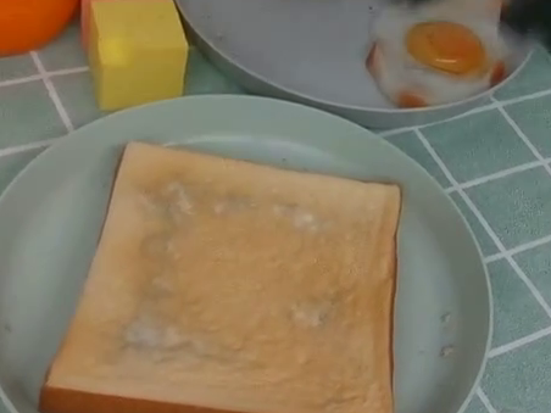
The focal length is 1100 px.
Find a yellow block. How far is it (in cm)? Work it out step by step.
Position in the image: (135, 43)
Endpoints: (89, 57), (185, 40)
Span in pixels = sqrt((185 - 89)^2 + (57 - 40)^2) = 97 px
True span: about 3.9 cm
Distance = focal length * true span / span in pixels = 1100 * 3.9 / 97 = 44.2 cm
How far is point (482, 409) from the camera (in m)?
0.399
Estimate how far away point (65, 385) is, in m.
0.347
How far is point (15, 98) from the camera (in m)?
0.463
